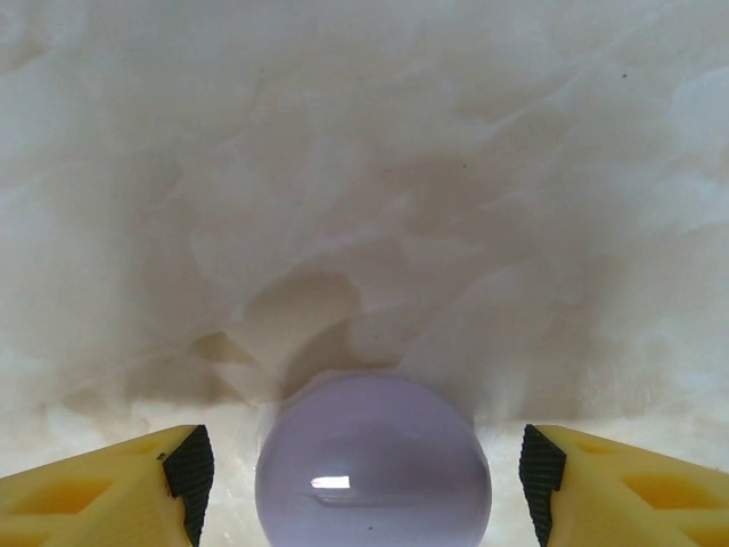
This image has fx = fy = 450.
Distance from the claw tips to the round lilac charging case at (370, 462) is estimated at 2.0 cm.
